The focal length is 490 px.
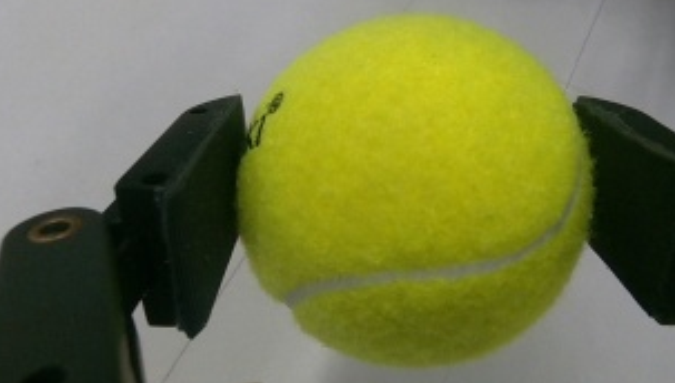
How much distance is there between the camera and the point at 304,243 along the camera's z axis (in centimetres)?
8.7

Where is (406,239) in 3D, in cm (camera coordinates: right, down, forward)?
(1.2, 0.8, 8.0)

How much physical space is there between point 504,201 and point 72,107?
8.39 inches

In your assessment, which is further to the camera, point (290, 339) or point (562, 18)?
point (562, 18)

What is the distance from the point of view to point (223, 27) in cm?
24.6

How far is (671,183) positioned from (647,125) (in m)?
0.02

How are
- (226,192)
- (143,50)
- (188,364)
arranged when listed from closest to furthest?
(226,192) < (188,364) < (143,50)

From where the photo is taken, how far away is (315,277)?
87mm

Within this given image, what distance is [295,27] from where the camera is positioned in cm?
24.7

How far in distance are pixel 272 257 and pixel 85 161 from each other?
0.522ft

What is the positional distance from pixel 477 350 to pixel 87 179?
0.607 ft

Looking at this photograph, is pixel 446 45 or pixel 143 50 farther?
pixel 143 50

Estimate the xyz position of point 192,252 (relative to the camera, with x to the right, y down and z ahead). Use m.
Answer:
(-0.024, 0.010, 0.084)

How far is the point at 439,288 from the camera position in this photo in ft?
0.26

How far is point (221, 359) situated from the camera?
0.19 metres

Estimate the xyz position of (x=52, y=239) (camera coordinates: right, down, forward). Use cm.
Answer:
(-4.2, 0.7, 7.5)

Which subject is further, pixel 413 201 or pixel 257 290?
pixel 257 290

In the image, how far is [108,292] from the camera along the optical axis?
65 mm

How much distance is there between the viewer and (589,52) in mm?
242

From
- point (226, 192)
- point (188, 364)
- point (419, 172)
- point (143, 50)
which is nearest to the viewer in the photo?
point (419, 172)

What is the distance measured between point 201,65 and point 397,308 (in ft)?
0.62

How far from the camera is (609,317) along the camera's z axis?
19.0 centimetres

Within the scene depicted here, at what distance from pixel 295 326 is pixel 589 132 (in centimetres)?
13.2
